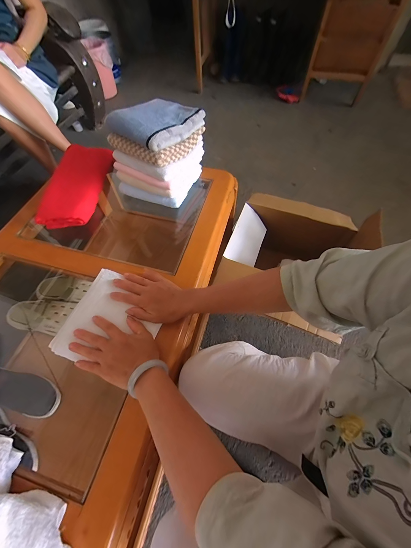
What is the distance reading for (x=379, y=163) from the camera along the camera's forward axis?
1.166 m

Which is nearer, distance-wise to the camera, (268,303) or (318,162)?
(268,303)

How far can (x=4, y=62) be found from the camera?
763mm

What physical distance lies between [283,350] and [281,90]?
1867 millimetres

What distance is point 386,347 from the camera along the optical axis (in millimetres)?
235

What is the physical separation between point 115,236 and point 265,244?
0.703 metres

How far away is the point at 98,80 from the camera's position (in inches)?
53.65

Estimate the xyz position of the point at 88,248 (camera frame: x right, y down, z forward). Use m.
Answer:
(-0.553, -0.120, 1.037)

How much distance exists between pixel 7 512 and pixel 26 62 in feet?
4.530

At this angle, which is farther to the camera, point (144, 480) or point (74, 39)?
point (74, 39)

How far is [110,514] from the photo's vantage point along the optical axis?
13.05 inches

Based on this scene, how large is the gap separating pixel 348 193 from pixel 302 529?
1537 millimetres

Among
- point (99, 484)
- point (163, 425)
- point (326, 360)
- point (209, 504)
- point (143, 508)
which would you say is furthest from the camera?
point (143, 508)

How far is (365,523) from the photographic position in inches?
7.39

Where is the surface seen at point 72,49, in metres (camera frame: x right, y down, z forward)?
(-0.710, -1.193, 1.173)

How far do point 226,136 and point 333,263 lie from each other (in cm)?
144.2

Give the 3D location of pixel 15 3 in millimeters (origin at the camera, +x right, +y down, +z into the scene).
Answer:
(-729, -1038, 846)

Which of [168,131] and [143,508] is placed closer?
[168,131]

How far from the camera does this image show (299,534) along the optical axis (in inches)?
6.43

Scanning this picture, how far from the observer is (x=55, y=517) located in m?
0.307

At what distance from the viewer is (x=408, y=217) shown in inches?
51.66

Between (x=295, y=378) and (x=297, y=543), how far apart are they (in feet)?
0.839

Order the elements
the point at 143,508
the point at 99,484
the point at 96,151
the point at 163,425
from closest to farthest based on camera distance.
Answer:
1. the point at 163,425
2. the point at 99,484
3. the point at 143,508
4. the point at 96,151
